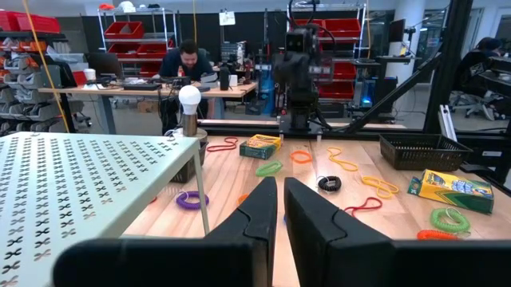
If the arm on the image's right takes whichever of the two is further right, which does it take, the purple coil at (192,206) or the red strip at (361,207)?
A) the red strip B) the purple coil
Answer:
A
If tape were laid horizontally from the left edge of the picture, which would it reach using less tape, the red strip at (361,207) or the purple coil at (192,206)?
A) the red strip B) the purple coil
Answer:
B
